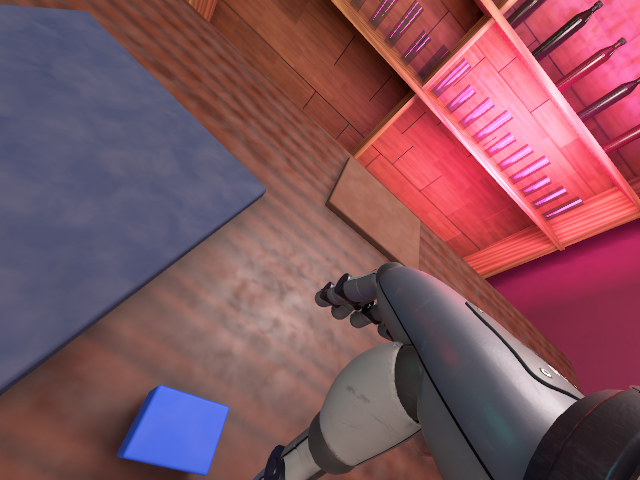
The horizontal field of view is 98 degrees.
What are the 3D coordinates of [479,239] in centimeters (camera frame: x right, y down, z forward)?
(145.3, -0.5, 253.6)

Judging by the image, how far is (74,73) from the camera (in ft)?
1.36

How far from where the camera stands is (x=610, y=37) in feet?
4.97

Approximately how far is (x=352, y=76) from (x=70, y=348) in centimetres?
218.0

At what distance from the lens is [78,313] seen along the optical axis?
286 mm

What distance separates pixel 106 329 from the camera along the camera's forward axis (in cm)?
31.6

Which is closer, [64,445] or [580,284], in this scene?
[64,445]

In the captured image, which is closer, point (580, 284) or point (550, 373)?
point (550, 373)

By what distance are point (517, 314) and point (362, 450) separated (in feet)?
4.22

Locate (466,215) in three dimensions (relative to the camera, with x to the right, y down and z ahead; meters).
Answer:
(1.274, -0.213, 2.422)

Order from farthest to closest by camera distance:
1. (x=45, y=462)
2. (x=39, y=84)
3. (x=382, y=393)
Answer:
(x=39, y=84), (x=45, y=462), (x=382, y=393)

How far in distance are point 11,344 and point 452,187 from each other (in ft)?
8.27

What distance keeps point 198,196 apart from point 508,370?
1.489ft

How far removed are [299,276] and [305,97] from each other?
6.644ft

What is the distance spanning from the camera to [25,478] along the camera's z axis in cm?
23.6

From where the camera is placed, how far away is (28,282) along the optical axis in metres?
0.28

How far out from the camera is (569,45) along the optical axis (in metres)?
1.58

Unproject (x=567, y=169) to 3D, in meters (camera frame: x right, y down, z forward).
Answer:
(1.758, -0.501, 1.978)

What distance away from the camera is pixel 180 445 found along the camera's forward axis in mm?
267

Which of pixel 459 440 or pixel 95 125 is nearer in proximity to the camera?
pixel 459 440

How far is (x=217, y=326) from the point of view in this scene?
0.39 m

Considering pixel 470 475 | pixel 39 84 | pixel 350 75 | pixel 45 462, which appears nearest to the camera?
pixel 470 475

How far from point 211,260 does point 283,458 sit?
1.161ft
